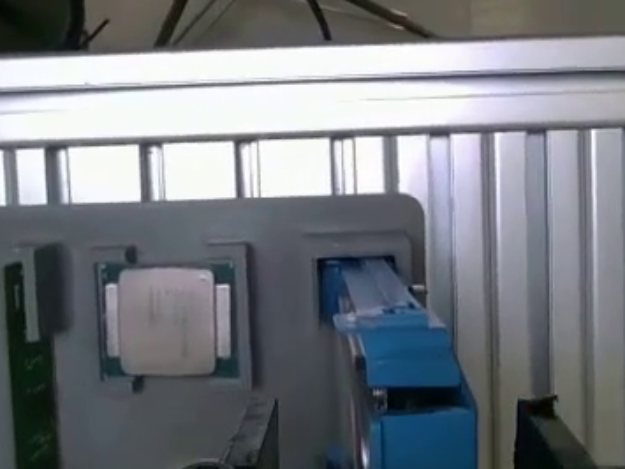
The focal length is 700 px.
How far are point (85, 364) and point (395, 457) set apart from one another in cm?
18.8

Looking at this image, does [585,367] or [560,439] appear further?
[585,367]

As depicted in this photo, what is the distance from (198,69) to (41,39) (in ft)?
2.85

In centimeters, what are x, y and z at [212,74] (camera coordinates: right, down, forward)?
(-4.2, -6.6, 28.9)

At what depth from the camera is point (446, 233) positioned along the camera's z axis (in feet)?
0.95

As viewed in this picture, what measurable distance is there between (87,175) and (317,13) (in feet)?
2.52

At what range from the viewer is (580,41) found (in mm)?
284

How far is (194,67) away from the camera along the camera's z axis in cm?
29.0

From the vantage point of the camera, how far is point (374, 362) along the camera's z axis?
0.462 feet

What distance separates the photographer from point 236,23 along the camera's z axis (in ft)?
3.40

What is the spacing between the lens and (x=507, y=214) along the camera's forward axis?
289 millimetres

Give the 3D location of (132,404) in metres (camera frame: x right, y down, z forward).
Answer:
(-0.072, 0.069, 0.287)

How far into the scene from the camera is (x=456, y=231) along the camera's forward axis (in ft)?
0.95

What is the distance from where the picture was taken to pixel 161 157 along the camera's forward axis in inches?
11.59

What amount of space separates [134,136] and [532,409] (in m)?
0.20

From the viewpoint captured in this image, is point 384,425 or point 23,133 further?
point 23,133

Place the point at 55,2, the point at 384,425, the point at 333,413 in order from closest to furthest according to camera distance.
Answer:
the point at 384,425 < the point at 333,413 < the point at 55,2

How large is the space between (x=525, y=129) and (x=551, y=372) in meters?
0.10

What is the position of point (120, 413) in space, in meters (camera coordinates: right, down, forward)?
(-0.077, 0.072, 0.287)

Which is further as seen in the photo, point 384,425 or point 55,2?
point 55,2

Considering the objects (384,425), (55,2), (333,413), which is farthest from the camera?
(55,2)

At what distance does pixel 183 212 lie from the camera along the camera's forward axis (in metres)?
0.28
